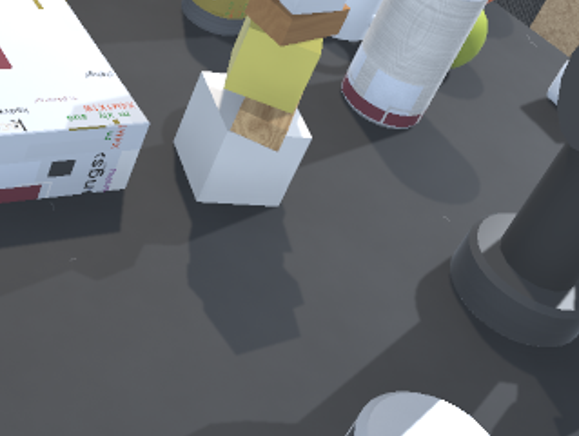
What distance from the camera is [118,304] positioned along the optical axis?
2.264ft

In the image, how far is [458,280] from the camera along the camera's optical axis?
81.0 cm

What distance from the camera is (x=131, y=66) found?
2.850 ft

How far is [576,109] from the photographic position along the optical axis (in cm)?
73.5

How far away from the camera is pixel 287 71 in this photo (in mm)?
740

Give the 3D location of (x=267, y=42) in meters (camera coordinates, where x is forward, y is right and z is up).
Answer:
(0.729, -0.013, 0.103)

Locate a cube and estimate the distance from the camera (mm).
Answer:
[271,68], 739 mm

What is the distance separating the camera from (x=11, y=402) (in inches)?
24.01

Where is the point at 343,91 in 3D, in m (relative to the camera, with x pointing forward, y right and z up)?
(0.937, 0.040, 0.095)

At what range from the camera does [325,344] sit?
0.73 m

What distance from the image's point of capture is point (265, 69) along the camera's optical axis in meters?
0.74
